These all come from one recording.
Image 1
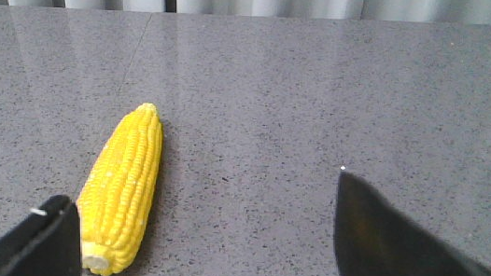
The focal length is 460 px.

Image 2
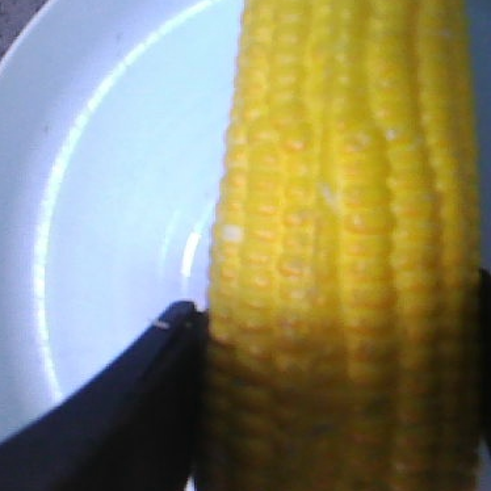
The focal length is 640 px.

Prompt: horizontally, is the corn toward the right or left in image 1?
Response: Left

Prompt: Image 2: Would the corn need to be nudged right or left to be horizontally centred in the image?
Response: Left

